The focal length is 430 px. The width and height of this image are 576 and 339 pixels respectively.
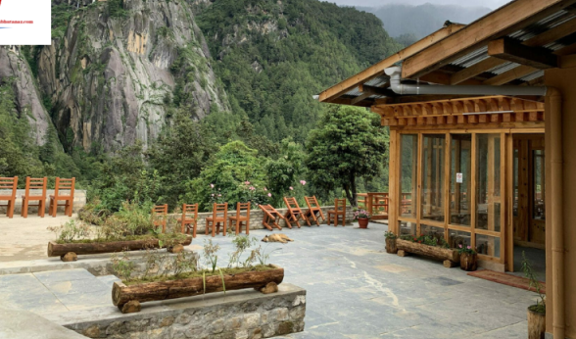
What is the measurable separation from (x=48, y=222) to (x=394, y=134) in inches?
308

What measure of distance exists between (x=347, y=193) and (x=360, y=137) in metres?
3.58

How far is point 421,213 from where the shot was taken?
849 cm

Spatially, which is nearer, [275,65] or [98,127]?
[98,127]

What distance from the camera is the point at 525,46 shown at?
3879 millimetres

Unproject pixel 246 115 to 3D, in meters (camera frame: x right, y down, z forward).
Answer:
(-6.01, -7.83, 62.06)

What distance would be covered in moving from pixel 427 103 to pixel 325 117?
33.2 ft

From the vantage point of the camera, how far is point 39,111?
1980 inches

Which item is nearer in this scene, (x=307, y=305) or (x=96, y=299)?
(x=96, y=299)

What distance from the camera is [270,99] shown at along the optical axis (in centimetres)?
6556

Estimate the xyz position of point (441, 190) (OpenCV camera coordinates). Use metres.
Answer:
(2.87, 0.40, 8.14)

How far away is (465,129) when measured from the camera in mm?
7690

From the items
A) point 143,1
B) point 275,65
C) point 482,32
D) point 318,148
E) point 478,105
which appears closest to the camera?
point 482,32

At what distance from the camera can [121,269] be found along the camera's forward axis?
4.28 m

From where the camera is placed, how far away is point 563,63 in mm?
4174

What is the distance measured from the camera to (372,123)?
57.5 feet

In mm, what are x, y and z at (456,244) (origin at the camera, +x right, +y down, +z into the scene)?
(3061, 1359, 7865)

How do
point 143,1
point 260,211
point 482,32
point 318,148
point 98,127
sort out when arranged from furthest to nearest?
1. point 143,1
2. point 98,127
3. point 318,148
4. point 260,211
5. point 482,32

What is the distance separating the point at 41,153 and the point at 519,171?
4482 cm

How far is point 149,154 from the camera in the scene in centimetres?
2710

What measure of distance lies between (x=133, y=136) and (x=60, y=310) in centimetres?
5257

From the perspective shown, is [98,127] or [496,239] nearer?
[496,239]

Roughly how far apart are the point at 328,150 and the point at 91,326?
14.7m
